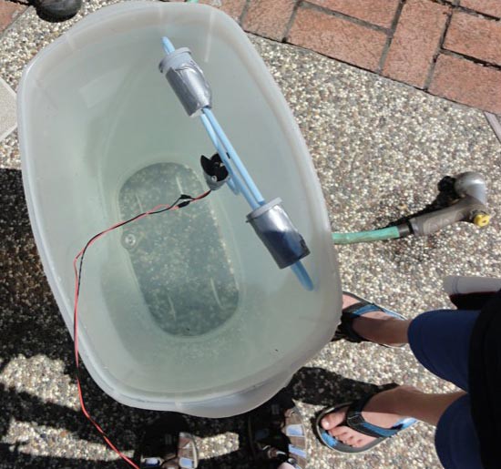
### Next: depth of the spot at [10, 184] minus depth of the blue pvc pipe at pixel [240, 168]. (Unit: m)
~0.37 m

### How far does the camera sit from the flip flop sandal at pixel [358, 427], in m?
~1.70 m

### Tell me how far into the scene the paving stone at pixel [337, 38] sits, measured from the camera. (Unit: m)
~1.91 m

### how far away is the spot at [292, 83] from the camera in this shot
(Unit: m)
~1.89 m

